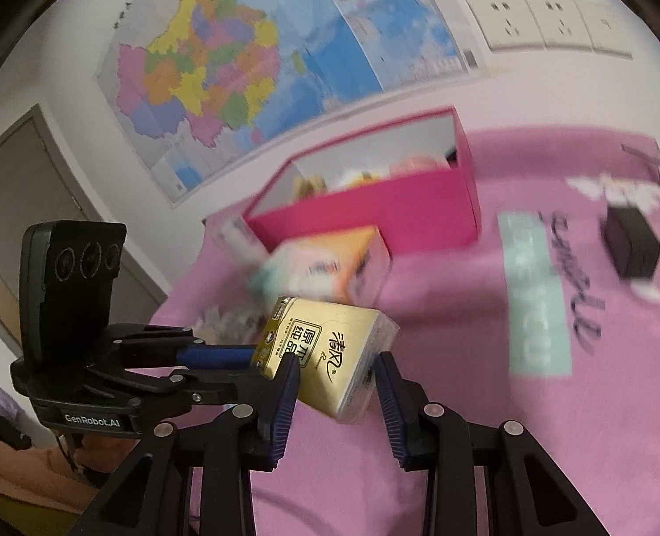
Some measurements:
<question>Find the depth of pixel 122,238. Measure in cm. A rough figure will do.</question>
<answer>15 centimeters</answer>
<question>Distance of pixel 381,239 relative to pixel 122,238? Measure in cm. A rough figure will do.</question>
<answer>23 centimeters</answer>
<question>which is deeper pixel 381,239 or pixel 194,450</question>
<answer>pixel 381,239</answer>
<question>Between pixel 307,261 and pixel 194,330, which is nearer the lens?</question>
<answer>pixel 307,261</answer>
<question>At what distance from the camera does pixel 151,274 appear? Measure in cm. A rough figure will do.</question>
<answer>132 centimeters</answer>
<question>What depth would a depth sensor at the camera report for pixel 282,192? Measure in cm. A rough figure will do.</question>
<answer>42 centimeters</answer>
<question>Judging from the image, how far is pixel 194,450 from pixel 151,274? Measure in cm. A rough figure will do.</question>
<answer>161 centimeters</answer>
